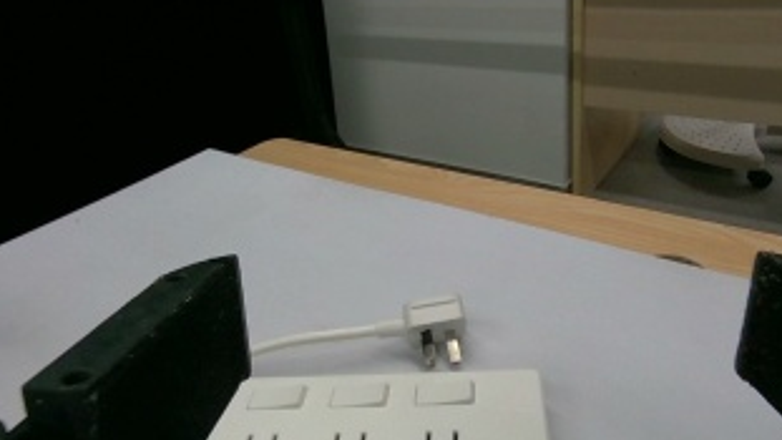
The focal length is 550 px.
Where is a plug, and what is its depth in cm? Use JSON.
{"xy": [436, 320], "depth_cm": 31.6}
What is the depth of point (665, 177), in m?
1.822
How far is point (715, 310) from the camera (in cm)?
34.4
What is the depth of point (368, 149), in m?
2.004
